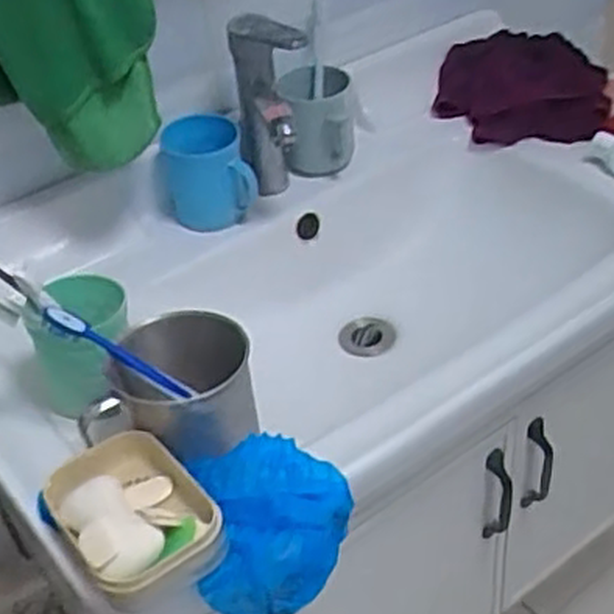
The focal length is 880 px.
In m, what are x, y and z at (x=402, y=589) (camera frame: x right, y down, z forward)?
(0.087, 0.259, 0.786)

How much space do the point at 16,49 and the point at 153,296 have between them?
0.27m

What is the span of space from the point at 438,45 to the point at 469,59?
63 millimetres

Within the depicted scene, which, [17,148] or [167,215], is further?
[167,215]

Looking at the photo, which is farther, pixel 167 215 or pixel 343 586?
pixel 167 215

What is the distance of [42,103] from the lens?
718 mm

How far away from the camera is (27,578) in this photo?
3.547ft

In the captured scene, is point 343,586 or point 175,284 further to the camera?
point 175,284

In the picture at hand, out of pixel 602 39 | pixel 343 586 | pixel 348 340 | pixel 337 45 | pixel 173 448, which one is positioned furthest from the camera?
pixel 602 39

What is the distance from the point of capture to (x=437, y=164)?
969mm

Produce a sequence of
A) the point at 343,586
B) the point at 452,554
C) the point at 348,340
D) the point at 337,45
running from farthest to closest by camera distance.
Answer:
the point at 337,45 > the point at 348,340 > the point at 452,554 > the point at 343,586

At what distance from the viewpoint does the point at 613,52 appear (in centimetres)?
128.5

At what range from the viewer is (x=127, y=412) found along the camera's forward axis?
611mm

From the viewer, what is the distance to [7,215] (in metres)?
0.84

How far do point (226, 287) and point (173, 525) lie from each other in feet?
1.22

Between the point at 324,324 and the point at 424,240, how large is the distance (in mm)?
145

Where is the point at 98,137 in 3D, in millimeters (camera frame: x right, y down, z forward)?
(-174, -141, 753)

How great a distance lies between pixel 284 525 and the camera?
21.71 inches

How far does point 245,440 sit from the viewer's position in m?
0.60

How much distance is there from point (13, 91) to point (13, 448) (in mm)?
287

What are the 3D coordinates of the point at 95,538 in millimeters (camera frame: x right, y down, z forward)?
(-135, 148, 556)

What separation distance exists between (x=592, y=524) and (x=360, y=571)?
0.38 m

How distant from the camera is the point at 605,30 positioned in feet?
4.08
